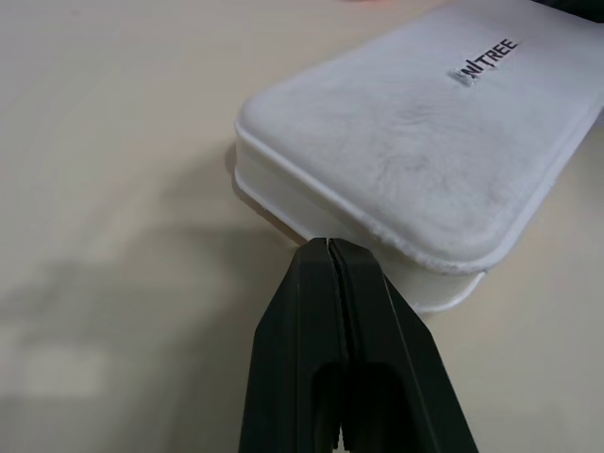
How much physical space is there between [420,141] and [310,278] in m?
0.056

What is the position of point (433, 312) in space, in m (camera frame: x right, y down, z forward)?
(0.034, 0.022, 0.097)

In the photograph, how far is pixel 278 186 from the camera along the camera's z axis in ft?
0.344

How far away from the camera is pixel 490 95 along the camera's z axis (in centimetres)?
12.5

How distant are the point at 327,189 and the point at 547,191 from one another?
0.064 meters

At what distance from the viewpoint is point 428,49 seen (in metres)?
0.140

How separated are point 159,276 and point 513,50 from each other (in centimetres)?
16.0

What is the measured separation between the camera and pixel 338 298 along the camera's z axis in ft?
0.221

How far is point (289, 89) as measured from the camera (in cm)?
11.4

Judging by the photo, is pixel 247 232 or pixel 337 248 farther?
pixel 247 232

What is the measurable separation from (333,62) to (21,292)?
0.118 metres

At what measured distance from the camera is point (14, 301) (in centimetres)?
9.9

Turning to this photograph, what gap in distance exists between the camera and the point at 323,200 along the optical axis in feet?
0.307

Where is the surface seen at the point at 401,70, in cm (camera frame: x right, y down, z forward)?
(3.4, -5.5, 12.8)

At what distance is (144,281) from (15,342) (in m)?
0.034

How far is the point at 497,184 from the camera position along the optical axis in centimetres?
9.6

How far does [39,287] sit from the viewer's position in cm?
10.2

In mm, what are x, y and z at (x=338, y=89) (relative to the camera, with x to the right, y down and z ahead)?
(11, -43, 115)

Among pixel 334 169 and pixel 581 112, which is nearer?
pixel 334 169

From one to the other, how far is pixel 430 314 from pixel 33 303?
10.6 centimetres
